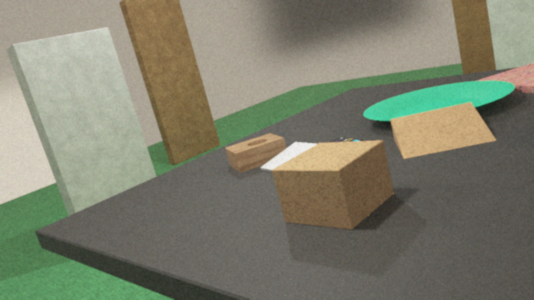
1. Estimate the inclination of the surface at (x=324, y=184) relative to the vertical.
roughly 0°
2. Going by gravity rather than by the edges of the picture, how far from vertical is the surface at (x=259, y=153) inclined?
roughly 0°
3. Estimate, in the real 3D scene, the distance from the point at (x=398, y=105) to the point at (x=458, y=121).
roughly 23.1 centimetres
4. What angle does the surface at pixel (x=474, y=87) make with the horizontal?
roughly 21°
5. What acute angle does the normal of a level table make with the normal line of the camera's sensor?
roughly 77°
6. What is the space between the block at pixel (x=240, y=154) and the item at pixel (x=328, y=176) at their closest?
roughly 20.0 centimetres
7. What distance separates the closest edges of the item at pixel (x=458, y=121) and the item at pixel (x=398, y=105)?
roughly 0.4 centimetres
